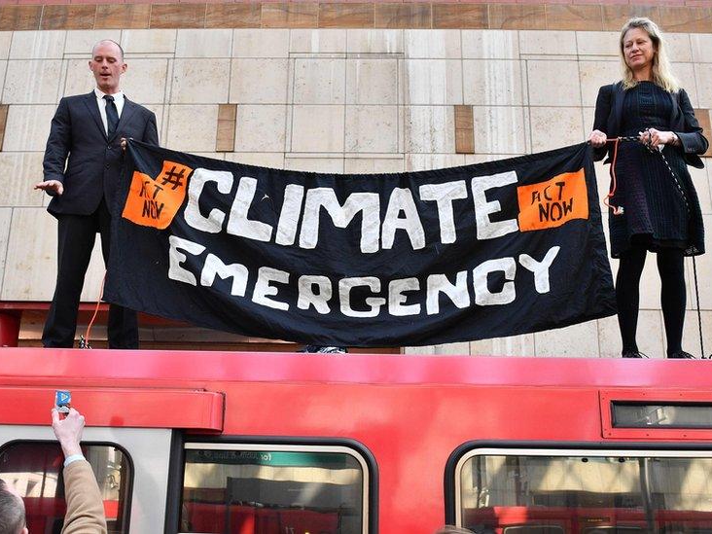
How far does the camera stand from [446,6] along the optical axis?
385 inches

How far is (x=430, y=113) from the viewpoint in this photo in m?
9.32

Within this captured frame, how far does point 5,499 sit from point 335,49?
8.20 meters

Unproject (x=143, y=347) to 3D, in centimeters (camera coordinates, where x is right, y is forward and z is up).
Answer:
(-267, 955, -101)

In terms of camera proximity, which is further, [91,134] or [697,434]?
[91,134]

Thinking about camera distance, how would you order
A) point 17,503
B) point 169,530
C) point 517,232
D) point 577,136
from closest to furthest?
point 17,503
point 169,530
point 517,232
point 577,136

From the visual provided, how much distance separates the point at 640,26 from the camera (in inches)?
160

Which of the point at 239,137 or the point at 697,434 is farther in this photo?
the point at 239,137

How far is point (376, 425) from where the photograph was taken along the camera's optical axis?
2.93 m

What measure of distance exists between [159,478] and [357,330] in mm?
1309

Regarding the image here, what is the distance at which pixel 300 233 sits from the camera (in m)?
3.94

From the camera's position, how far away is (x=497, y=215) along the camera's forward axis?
3926 mm

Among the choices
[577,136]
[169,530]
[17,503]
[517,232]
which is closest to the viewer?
[17,503]

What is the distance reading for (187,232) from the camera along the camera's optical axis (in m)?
3.91

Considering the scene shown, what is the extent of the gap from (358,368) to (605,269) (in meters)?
1.46

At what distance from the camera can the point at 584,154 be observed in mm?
3906

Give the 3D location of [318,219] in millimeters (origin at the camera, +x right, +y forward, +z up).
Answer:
(-196, 3976, 250)

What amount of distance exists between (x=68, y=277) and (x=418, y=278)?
1.86 meters

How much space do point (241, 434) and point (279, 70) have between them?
24.0 feet

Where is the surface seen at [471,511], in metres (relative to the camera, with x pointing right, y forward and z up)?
(0.43, 2.85, -0.92)

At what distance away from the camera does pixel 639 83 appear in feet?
13.5

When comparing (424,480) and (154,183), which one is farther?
(154,183)

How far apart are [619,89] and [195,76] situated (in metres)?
6.62
